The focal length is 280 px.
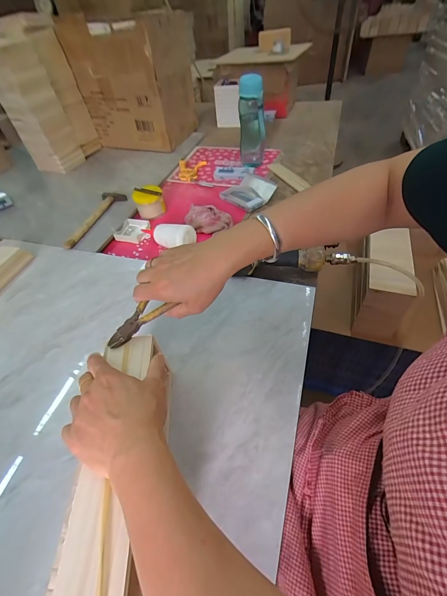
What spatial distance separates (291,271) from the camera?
57.0cm

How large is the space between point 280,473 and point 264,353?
166 mm

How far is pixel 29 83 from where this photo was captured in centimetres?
81.6

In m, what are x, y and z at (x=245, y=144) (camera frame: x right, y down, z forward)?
(0.080, -0.565, 1.027)

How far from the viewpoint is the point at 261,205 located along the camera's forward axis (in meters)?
0.761

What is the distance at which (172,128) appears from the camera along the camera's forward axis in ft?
3.353

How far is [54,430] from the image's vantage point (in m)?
0.395

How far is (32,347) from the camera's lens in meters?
0.495

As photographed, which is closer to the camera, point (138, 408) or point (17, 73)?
point (138, 408)

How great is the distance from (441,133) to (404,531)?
2.297 m

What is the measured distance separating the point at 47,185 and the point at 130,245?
0.478 m

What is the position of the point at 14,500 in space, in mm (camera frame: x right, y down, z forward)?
(-255, 248, 343)

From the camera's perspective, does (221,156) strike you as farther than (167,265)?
Yes

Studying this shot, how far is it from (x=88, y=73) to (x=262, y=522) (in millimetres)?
1258

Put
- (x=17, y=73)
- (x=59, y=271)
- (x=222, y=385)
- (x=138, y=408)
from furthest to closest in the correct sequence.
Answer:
1. (x=17, y=73)
2. (x=59, y=271)
3. (x=222, y=385)
4. (x=138, y=408)

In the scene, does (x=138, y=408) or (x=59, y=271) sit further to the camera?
(x=59, y=271)

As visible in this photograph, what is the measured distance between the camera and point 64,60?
90.6 cm

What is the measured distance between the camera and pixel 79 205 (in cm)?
83.1

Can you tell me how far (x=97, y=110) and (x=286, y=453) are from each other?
1.218 metres

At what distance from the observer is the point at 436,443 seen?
6.67 inches

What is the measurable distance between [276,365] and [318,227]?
22.2 centimetres

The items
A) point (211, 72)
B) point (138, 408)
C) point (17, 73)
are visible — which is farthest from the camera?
point (211, 72)

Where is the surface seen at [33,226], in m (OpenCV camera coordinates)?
(-0.519, -0.196, 0.764)
